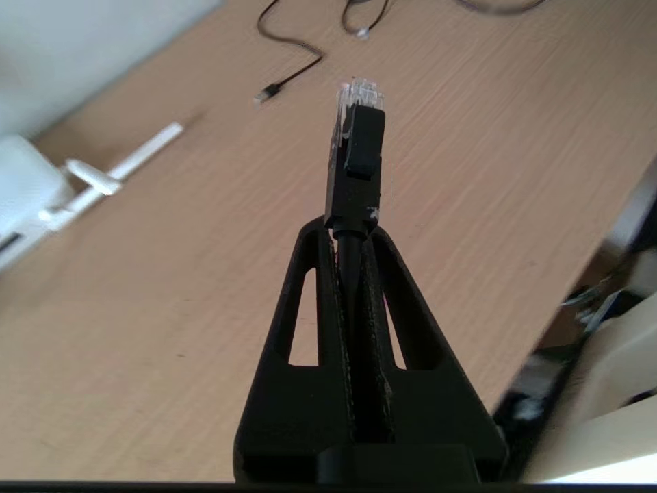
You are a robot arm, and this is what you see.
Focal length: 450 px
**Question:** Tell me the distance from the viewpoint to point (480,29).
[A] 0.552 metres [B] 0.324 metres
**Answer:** A

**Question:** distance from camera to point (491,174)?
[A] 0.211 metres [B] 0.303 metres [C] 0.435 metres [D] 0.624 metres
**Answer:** C

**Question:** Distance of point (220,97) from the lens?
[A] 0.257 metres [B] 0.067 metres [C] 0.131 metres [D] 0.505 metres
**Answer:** D

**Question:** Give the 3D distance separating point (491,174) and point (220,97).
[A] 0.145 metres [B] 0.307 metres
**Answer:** B

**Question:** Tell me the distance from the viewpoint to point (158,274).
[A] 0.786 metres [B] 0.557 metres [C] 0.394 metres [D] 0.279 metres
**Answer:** C

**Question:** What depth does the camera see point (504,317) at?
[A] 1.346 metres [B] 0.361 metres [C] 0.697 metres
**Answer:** B

